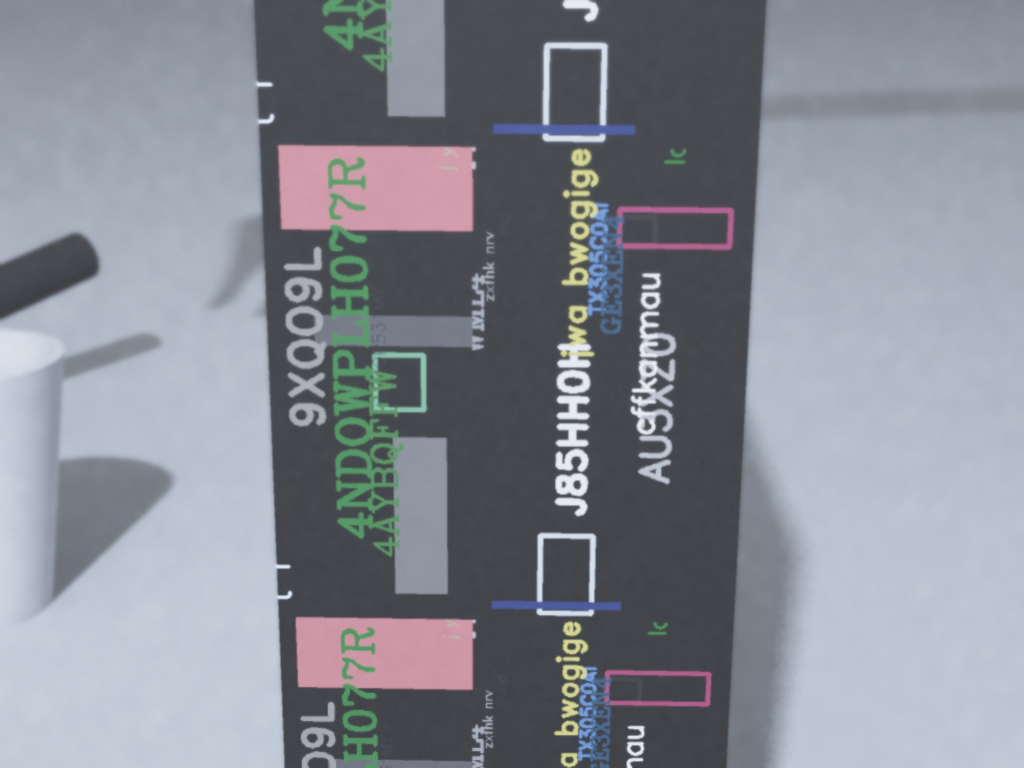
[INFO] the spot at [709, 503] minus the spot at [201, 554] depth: -354 millimeters.
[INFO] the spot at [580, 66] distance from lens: 170 millimeters.
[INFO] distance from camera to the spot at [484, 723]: 193 millimeters.
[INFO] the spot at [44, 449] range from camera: 475 millimeters.
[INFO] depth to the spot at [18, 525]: 473 millimeters.
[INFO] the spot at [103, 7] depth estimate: 3346 millimeters.
